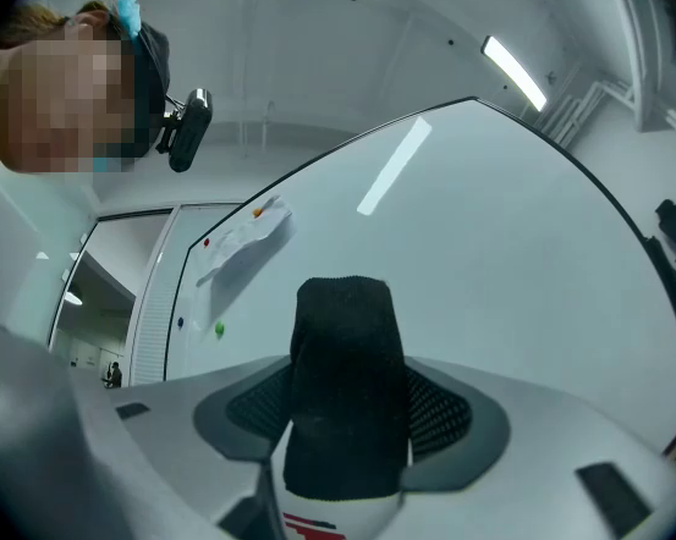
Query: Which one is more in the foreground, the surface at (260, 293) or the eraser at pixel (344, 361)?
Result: Going with the eraser at pixel (344, 361).
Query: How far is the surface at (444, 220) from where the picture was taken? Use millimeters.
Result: Around 261 millimeters.
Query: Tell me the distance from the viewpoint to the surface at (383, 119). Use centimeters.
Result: Roughly 187.6 centimeters from the viewpoint.
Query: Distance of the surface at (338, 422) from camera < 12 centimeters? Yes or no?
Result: Yes.
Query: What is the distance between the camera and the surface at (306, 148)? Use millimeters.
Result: It's roughly 2057 millimeters from the lens.
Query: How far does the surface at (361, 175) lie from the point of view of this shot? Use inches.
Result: Maybe 15.5 inches.
